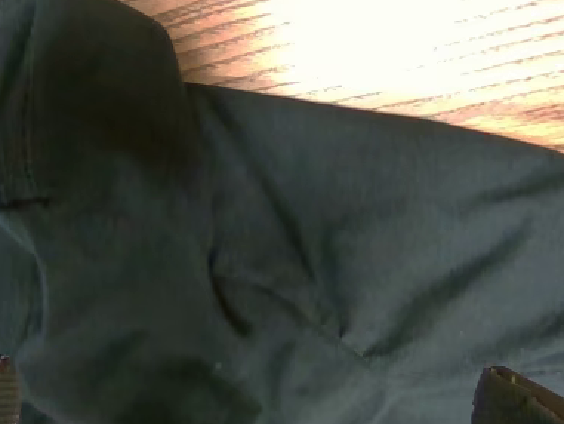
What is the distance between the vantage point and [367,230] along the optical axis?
0.706 ft

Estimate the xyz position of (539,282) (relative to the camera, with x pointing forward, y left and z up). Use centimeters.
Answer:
(22.2, -11.5, -3.2)

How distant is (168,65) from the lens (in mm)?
184

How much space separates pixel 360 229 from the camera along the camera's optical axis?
0.215 metres

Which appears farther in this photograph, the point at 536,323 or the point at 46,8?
the point at 536,323

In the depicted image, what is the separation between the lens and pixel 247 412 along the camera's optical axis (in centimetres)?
24.0

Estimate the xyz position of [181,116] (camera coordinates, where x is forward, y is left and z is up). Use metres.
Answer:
(0.190, 0.041, 0.038)

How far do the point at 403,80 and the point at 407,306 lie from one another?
0.332ft

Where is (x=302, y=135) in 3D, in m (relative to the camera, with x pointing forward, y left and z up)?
(0.199, -0.008, 0.031)

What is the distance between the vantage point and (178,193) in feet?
0.654

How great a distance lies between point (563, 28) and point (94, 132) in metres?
0.183

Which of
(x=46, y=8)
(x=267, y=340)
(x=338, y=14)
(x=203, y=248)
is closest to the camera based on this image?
(x=46, y=8)

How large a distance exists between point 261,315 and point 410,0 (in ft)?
0.484

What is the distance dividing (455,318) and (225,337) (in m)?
0.107

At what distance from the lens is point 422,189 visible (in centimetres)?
21.0

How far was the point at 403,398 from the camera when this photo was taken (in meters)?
0.246

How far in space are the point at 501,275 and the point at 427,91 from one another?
9.0 centimetres

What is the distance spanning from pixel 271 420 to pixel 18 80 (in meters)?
0.192

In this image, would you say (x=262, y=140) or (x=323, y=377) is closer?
(x=262, y=140)

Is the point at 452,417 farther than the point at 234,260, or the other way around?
the point at 452,417

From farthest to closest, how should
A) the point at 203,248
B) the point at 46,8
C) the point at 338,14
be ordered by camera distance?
1. the point at 203,248
2. the point at 338,14
3. the point at 46,8

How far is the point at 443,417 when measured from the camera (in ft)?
0.829

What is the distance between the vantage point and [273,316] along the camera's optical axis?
229mm
